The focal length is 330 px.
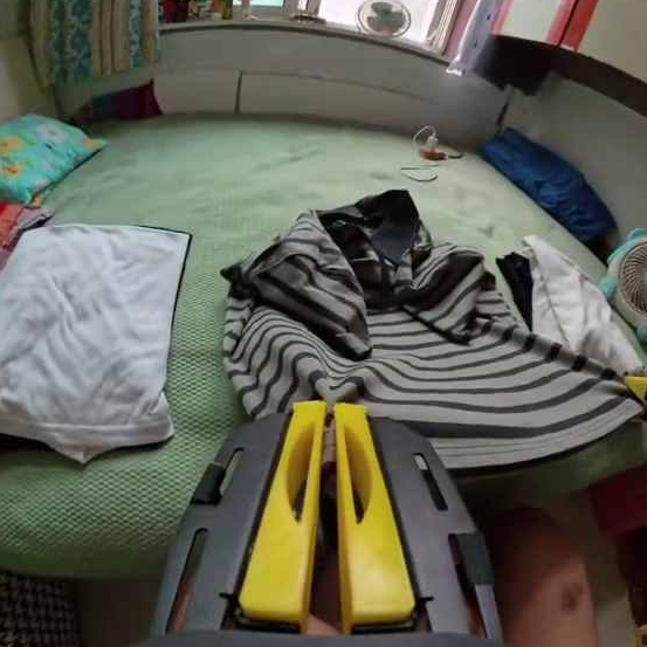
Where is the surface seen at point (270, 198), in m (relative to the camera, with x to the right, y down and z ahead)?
(-0.115, -0.284, 0.727)

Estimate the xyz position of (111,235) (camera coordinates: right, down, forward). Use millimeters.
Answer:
(-341, -164, 481)

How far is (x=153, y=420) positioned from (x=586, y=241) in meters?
1.462

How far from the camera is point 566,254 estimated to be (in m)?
0.890

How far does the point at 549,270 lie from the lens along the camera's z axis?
544mm

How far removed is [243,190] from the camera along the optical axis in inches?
29.34

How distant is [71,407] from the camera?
11.87 inches

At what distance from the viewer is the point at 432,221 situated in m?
0.779

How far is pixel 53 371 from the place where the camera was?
311 mm

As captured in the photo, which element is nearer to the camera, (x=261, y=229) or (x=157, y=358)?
(x=157, y=358)

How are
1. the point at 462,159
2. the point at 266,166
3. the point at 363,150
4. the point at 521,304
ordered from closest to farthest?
the point at 521,304 → the point at 266,166 → the point at 363,150 → the point at 462,159

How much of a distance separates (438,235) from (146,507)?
0.749 metres

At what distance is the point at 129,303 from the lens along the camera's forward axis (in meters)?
0.406

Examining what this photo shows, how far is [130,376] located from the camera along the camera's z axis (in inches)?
13.58

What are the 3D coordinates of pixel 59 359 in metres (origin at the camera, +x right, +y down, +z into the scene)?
(-0.317, 0.021, 0.322)

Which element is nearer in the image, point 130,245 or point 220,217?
point 130,245

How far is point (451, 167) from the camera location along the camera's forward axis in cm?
120.7

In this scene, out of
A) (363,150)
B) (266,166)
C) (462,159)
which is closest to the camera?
(266,166)

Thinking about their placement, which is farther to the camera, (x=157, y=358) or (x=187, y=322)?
(x=187, y=322)

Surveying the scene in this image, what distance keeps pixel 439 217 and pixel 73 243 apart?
0.785 metres

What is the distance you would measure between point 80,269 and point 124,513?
33.9cm

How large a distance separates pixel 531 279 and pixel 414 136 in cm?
123.4

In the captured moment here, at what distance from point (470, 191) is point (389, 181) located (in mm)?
327
